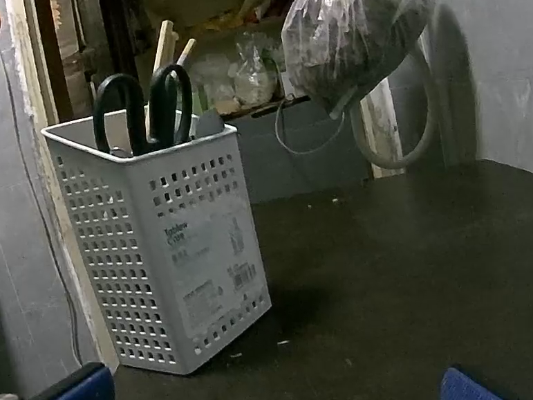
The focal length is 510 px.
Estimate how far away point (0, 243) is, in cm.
110.6
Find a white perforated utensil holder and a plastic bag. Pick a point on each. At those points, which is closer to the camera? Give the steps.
White perforated utensil holder: pixel (165, 230), depth ≈ 30.5 cm
Plastic bag: pixel (365, 5), depth ≈ 70.2 cm
Compare the depths: 30.5 < 70.2
Closer: white perforated utensil holder
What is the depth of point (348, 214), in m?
0.65
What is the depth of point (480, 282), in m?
0.36
